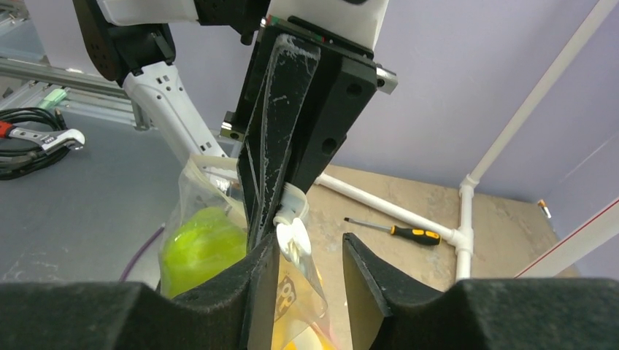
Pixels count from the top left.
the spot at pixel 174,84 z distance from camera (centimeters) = 43.3
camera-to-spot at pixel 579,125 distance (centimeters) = 69.7
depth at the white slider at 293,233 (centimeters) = 13.0
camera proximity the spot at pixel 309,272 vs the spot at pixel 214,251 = spot at pixel 309,272
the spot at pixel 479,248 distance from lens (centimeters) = 68.5
